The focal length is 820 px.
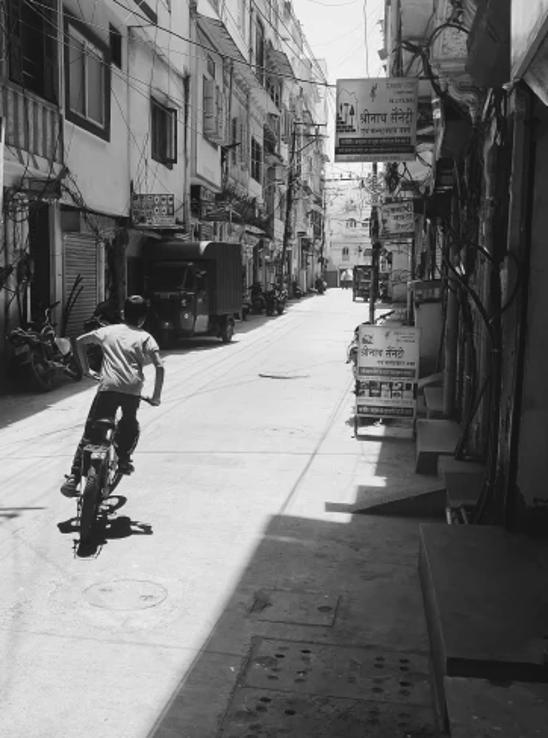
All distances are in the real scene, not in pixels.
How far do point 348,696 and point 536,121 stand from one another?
11.5 ft

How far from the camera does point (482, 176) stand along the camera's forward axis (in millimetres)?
7623

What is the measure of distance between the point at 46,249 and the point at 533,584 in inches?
513

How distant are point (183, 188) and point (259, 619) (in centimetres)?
2085

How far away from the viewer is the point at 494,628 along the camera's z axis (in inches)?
148

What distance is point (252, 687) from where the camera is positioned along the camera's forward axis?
13.2ft

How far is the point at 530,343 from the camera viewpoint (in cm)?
528

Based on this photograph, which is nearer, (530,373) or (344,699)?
(344,699)

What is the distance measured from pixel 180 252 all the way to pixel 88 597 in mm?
17436

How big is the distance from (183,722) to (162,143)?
66.2 ft

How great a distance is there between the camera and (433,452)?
8.07 m

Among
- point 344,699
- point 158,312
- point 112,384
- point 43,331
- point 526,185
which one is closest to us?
point 344,699

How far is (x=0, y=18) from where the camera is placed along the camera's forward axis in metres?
12.4

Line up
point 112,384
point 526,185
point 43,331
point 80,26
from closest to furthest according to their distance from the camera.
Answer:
1. point 526,185
2. point 112,384
3. point 43,331
4. point 80,26

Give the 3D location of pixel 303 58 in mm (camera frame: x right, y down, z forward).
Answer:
(1836, -19301, 50559)

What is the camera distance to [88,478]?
6.02 metres

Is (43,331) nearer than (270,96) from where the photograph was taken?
Yes

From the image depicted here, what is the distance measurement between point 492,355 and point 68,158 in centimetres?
1179

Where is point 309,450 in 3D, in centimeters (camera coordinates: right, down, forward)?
(41, 93, 942)

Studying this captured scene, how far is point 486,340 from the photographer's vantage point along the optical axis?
22.6 feet

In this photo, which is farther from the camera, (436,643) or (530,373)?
(530,373)

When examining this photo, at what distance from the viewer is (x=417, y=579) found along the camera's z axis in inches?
216

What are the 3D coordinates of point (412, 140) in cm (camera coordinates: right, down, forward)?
(184, -303, 1081)
